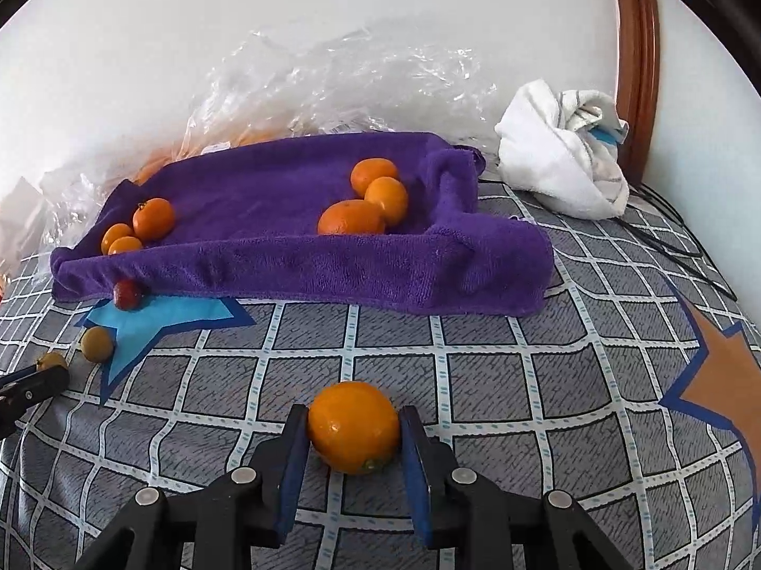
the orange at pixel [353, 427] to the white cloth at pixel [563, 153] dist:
0.253 m.
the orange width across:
0.031 m.
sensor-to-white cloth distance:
0.187 m.
